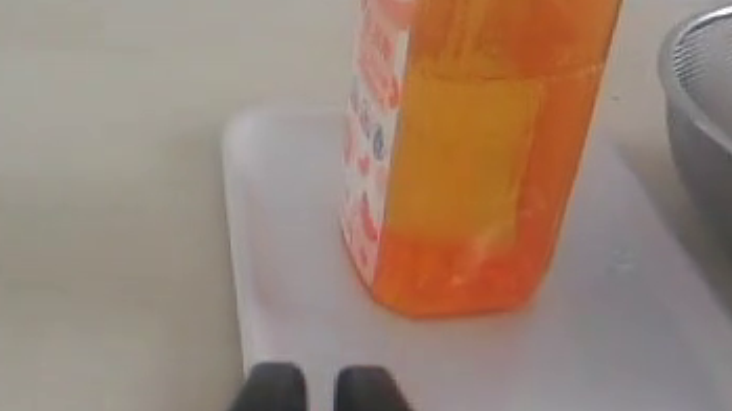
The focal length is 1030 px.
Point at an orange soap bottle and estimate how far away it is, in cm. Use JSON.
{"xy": [508, 59], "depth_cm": 34.6}
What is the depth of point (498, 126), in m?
0.36
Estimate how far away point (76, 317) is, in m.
0.39
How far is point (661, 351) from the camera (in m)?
0.40
